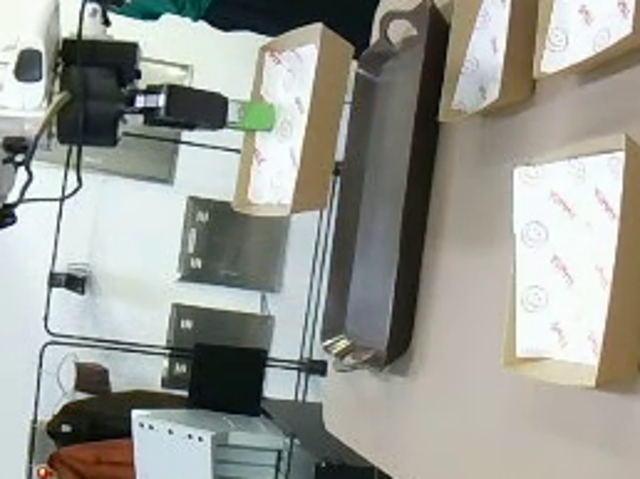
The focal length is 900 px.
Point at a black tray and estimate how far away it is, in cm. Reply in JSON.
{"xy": [388, 274], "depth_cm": 95.7}
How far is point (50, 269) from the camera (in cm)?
423.0
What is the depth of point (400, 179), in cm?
96.1
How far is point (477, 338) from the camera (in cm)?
73.3
